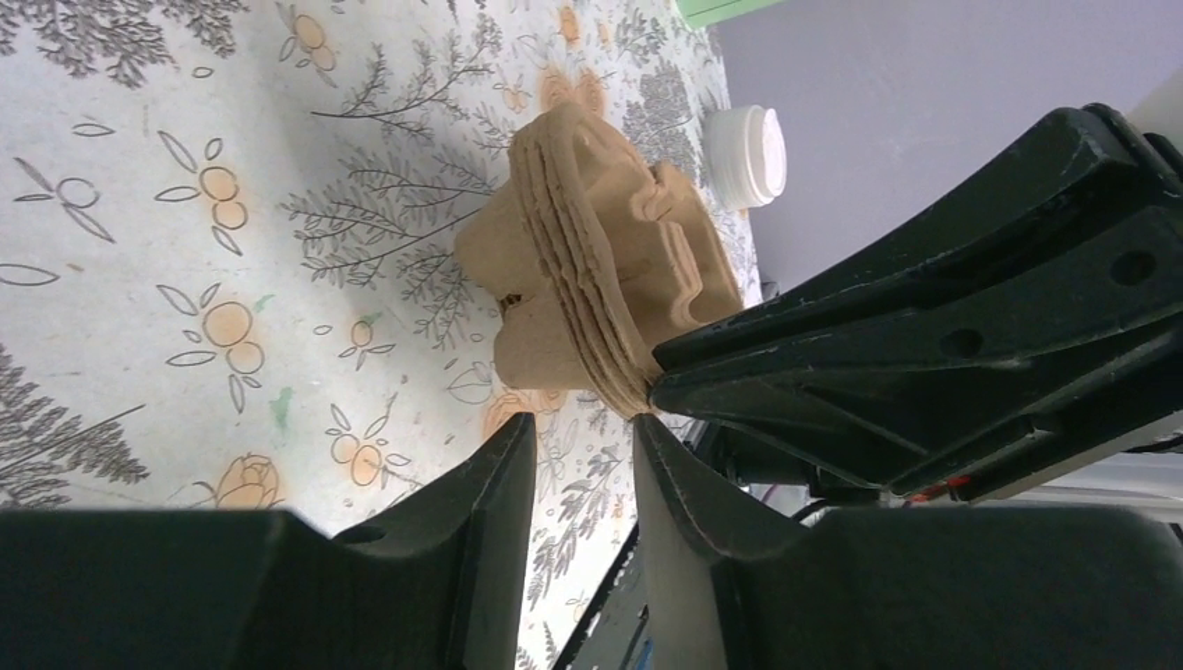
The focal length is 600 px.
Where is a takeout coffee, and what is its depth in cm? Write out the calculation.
Location: (745, 155)
Opposite edges: (738, 108), (752, 207)
Span in the image = √((752 − 738)² + (207 − 108)²) = 100 px
Physical span ≈ 8.8 cm
Distance from the camera = focal length × physical span ÷ span in the image = 600 × 8.8 ÷ 100 = 52.8 cm
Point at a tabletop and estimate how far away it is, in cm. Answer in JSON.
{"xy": [168, 210], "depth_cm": 14.4}
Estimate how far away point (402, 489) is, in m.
0.204
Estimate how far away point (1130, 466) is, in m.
0.359
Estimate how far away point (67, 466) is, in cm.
12.4
